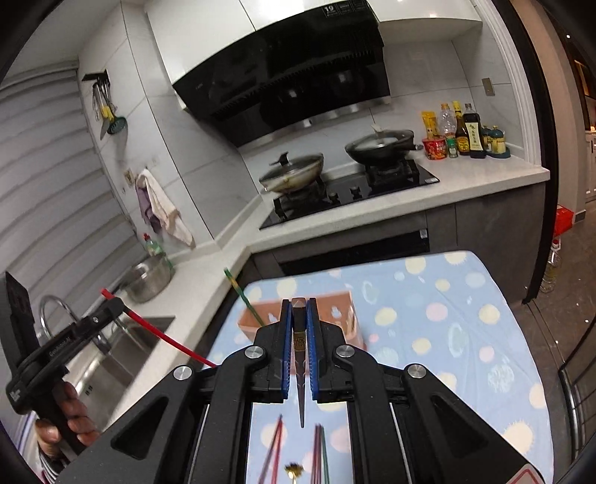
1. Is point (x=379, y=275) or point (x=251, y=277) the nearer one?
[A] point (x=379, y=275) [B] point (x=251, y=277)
[A] point (x=379, y=275)
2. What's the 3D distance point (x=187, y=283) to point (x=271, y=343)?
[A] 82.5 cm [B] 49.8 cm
[A] 82.5 cm
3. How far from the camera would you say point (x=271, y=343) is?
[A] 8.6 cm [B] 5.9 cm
[A] 8.6 cm
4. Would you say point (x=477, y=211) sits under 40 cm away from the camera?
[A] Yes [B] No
[B] No
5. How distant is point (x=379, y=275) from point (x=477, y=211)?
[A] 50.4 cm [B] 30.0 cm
[A] 50.4 cm
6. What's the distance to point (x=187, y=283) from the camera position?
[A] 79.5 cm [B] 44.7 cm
[A] 79.5 cm
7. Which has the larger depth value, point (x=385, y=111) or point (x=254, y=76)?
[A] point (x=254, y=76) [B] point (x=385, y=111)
[B] point (x=385, y=111)
